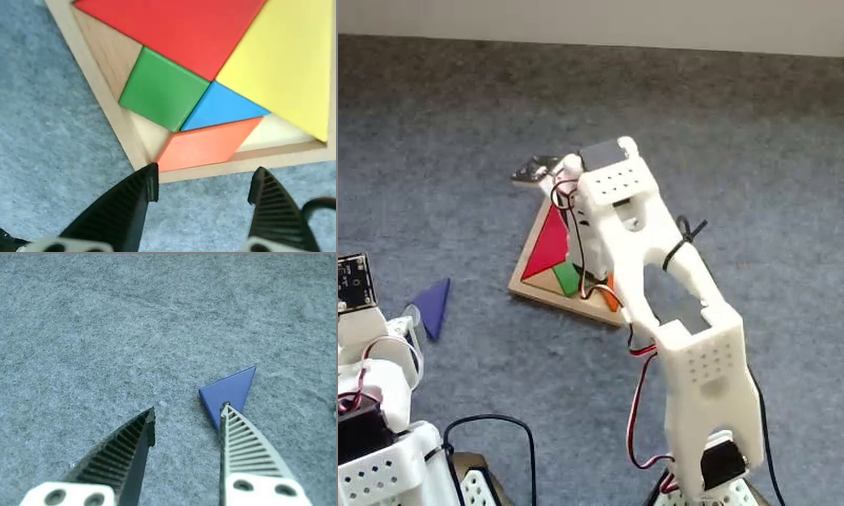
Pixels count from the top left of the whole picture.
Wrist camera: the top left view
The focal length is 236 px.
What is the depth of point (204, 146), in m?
0.137
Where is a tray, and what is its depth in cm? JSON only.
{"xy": [99, 89], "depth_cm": 12.6}
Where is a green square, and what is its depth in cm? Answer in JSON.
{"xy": [162, 94], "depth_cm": 12.2}
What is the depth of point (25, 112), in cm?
14.9
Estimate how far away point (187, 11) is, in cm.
10.1
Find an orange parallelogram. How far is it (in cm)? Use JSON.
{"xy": [202, 147], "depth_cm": 13.7}
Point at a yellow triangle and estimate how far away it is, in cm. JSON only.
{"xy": [284, 63], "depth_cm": 10.8}
